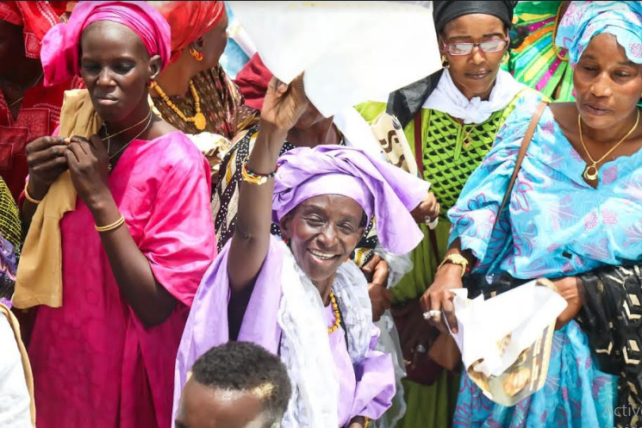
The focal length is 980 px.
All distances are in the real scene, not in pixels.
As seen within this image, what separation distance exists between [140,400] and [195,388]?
71cm

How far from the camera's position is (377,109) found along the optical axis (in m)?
4.61

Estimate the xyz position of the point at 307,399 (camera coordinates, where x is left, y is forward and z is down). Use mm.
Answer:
(46, 3283, 618)

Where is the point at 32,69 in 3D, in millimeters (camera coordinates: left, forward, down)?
(1289, 4395, -646)

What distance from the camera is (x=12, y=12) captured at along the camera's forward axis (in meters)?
4.20

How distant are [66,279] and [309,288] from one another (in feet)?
2.84

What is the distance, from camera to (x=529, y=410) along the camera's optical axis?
13.1 feet

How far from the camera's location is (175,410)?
3148 mm

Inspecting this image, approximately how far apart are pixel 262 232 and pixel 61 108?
127cm

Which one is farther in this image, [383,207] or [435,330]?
[435,330]

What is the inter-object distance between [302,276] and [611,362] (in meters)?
1.34

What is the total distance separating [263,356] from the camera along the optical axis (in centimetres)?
297

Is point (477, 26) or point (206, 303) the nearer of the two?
point (206, 303)

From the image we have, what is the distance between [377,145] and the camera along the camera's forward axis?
422cm

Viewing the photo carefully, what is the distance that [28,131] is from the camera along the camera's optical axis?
167 inches

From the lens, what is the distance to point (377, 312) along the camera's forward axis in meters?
4.29

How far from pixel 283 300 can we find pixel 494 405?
1.25m

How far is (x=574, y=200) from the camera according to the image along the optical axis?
12.8ft

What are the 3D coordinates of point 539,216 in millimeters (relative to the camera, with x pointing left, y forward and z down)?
(-875, 3934, 10)

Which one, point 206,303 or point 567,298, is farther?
point 567,298

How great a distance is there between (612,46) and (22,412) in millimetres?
2487
